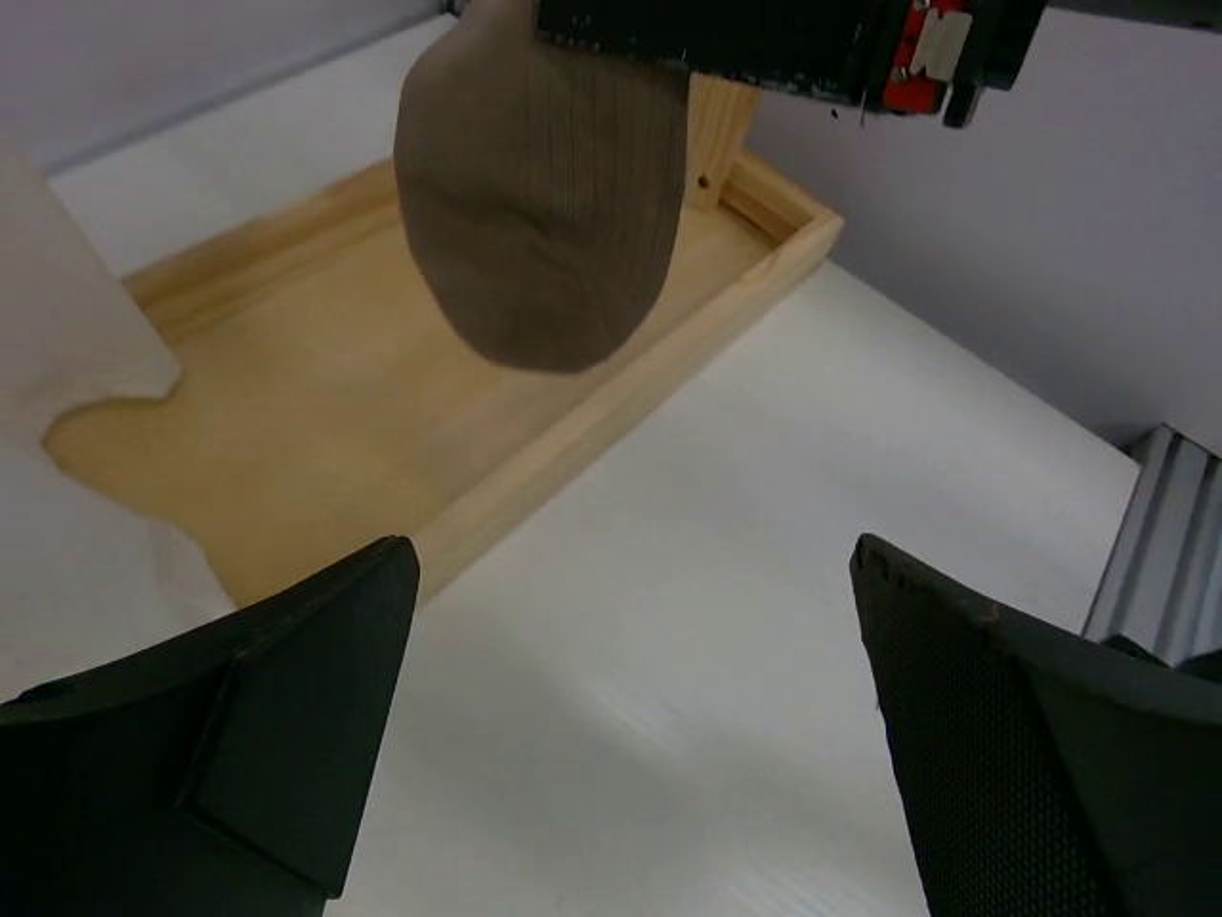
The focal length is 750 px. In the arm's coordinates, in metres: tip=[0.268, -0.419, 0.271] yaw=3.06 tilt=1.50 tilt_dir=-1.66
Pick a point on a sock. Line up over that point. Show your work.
Sock: at (545, 211)
Going straight down, the gripper lands at: (531, 805)
Offset right in the picture: about -0.023 m
Offset up in the picture: about 0.088 m
Picture right, in the arm's axes = (cos(yaw), sin(yaw)) = (cos(3.06), sin(3.06)) = (-0.997, 0.082)
Picture up, in the arm's axes = (-sin(yaw), cos(yaw)) = (-0.082, -0.997)
Move = offset right * picture right + offset up * picture up = -0.023 * (-0.997, 0.082) + 0.088 * (-0.082, -0.997) = (0.016, -0.090) m
Target = tip + move = (0.268, -0.419) + (0.016, -0.090) = (0.284, -0.509) m
Distance to move = sqrt(0.016^2 + (-0.090)^2) = 0.091 m
Lined up to begin with (within 0.02 m)? 0.091 >= 0.02, so no
